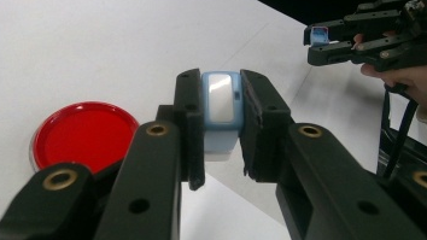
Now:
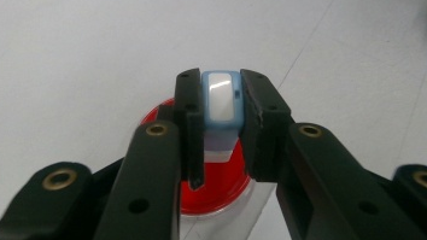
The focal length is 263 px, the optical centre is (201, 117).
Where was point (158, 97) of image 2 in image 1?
[73, 103]
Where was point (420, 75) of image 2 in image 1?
hidden
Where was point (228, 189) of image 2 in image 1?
hidden
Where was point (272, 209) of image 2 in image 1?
hidden
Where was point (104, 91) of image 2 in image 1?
[25, 92]
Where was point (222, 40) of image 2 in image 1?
[138, 72]
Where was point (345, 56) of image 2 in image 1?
hidden
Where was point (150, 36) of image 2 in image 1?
[78, 59]
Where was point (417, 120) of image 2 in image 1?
hidden
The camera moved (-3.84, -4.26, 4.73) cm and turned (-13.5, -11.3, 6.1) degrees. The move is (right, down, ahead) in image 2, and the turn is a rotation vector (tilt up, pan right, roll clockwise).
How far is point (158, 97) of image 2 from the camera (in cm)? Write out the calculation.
Match in image 1: (73, 103)
Lens distortion: small
With the camera's turn undone = (73, 103) rotated by (13.5, 11.3, -6.1) degrees = (125, 53)
Parallax in y = 53 − 97 = -44 px
Pixels from centre = 53 − 117 = -64 px
Depth = (focal length × move down − pixels from centre × move ahead) / parallax = (263 × (-4.26) − (-64) × 4.73) / (-44) = (-1120.38 − (-302.72)) / (-44) = -817.66 / (-44) = 18.6 cm
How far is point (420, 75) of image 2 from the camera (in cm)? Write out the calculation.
Match in image 1: hidden, so can't triangulate
Depth by eye ≈ 20.6 cm
